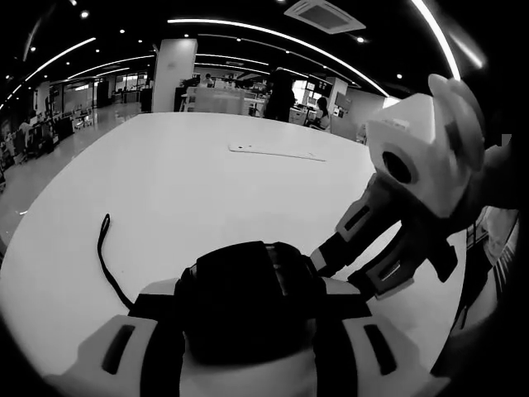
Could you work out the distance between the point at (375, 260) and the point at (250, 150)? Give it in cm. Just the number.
39
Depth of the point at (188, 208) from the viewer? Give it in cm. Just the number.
22
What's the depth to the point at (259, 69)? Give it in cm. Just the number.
513
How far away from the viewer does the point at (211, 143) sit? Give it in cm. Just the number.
44
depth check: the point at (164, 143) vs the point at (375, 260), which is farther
point at (164, 143)
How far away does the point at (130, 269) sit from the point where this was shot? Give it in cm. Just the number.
13
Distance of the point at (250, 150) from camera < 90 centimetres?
Yes
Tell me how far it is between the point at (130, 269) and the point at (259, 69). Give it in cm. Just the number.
706
